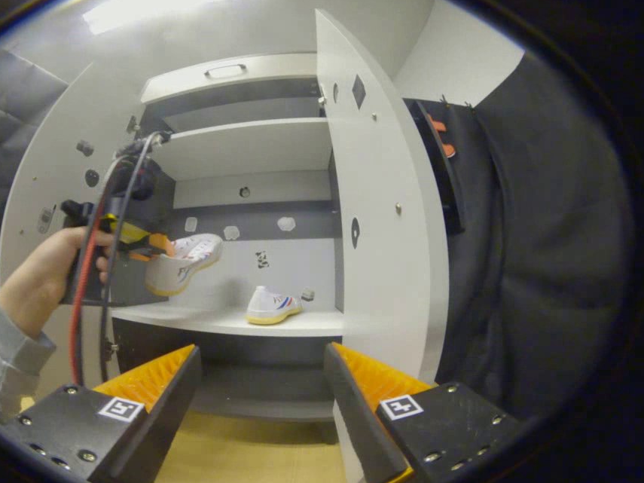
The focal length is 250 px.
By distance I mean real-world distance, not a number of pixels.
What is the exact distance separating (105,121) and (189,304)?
2.051ft

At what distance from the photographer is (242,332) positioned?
0.360 metres

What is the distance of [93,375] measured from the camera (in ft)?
0.750

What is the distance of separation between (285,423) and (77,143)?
813 mm

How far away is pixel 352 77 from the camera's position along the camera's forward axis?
22.0cm

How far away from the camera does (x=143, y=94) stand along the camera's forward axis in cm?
42.8

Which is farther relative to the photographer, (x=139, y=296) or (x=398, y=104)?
(x=139, y=296)

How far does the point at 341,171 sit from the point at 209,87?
18.10 inches

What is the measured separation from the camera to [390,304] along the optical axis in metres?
0.194

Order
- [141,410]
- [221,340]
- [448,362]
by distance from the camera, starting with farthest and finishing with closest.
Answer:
[448,362] → [221,340] → [141,410]

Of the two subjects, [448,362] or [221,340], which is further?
[448,362]

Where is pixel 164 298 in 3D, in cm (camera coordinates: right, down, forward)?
(-47.7, 20.4, 61.0)

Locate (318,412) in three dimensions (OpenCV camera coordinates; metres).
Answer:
(0.018, 0.355, 0.345)

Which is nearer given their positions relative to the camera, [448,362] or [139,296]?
[139,296]

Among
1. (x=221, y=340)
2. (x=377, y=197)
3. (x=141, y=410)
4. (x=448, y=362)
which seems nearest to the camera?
(x=141, y=410)

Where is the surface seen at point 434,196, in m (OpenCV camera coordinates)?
(0.074, -0.032, 0.142)

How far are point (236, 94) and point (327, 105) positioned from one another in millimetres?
287

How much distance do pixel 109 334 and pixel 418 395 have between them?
1.773 ft

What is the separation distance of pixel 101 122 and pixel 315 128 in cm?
48.3

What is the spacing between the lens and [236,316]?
1.582ft

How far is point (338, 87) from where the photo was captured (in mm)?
298

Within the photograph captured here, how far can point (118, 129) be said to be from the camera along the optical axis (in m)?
0.345

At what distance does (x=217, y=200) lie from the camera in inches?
27.22
